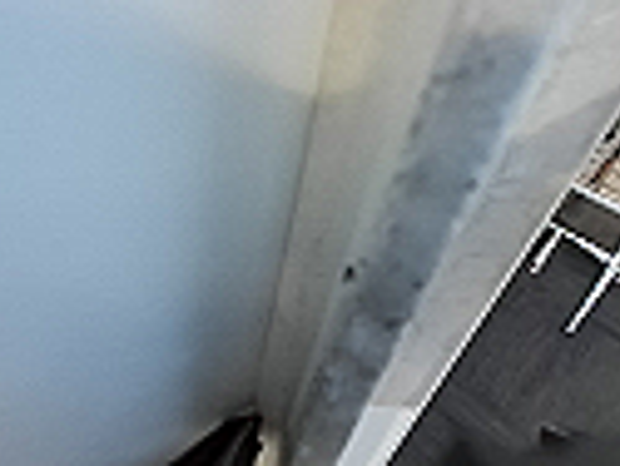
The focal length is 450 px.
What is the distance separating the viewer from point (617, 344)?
5.166 ft

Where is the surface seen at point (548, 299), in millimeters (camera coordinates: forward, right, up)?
(1714, 925, -261)

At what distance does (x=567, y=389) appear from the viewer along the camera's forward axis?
1386 mm

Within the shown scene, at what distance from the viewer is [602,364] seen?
58.63 inches

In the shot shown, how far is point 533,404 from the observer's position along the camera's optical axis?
4.332 feet

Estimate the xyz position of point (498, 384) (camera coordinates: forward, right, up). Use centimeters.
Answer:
(135.6, 58.2, -46.8)

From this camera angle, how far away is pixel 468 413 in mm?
1259

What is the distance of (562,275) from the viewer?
1.861 metres

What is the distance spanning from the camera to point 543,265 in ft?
6.204

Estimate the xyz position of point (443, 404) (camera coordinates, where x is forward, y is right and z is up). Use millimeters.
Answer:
(1264, 386, -493)

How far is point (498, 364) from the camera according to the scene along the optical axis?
1.423m

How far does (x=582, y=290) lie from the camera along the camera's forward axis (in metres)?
1.799
